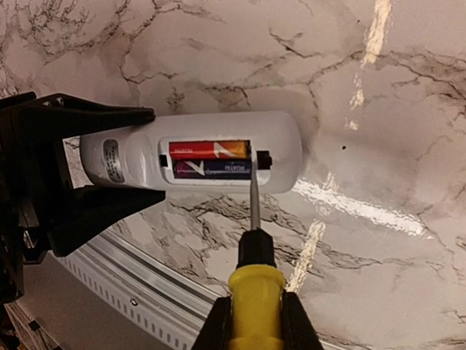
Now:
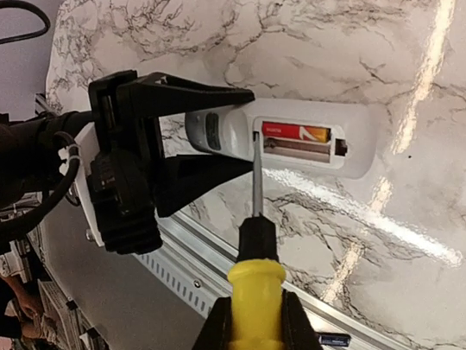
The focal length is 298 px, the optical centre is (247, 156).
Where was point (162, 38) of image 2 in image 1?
[61, 36]
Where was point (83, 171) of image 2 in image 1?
moved
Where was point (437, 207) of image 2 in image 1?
[384, 207]
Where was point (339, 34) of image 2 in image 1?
[243, 2]
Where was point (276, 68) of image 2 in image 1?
[173, 54]
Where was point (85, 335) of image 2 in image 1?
out of view
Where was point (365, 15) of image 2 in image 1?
out of view
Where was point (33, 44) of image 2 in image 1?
out of view
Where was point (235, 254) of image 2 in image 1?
[163, 269]
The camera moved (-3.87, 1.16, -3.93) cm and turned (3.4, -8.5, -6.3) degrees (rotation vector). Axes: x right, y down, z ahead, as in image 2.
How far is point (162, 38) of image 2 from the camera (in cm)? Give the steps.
In image 1: (61, 36)
Lens distortion: too large to triangulate
Estimated depth ≈ 31.6 cm
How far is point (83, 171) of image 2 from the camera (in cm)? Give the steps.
In image 1: it moved, so can't triangulate
Estimated depth ≈ 11.8 cm
